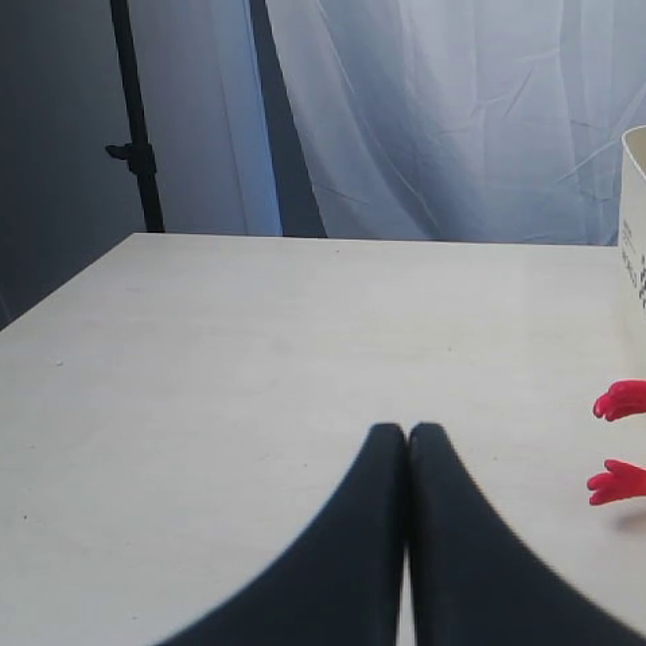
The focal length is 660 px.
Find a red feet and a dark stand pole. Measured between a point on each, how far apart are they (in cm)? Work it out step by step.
Red feet: at (623, 481), depth: about 34.5 cm
Dark stand pole: at (136, 154), depth: about 80.6 cm
Offset across the image: about 50.9 cm
Depth offset = 80.6 - 34.5 = 46.1 cm
Straight-line distance = sqrt(offset across the image^2 + depth offset^2) = sqrt(50.9^2 + 46.1^2) = 68.7 cm
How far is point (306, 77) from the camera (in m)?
0.898
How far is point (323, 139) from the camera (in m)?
0.942
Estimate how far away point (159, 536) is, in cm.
36.2
